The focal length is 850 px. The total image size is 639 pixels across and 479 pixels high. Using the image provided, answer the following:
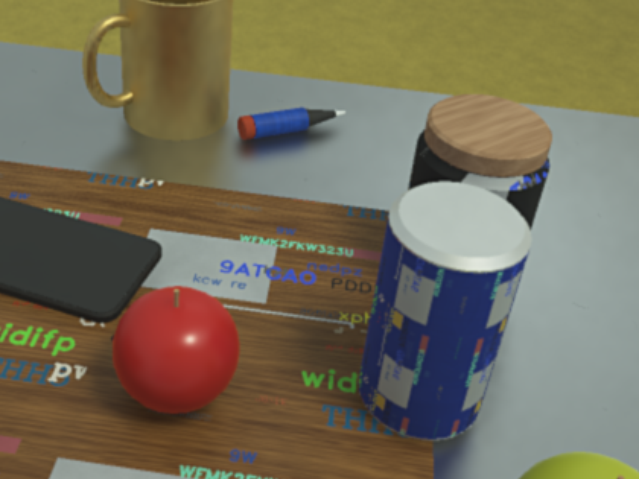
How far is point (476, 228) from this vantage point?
393 millimetres

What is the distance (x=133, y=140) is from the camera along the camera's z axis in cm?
64.5

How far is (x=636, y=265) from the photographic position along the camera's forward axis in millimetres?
586

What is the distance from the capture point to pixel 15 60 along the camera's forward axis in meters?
0.728

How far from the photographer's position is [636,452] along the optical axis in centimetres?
46.1

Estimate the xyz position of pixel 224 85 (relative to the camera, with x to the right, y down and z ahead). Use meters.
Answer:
(-0.074, -0.119, 0.651)

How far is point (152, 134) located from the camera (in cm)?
65.0

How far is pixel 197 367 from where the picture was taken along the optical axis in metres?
0.413

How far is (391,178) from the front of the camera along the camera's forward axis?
63.9 cm

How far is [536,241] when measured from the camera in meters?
0.596
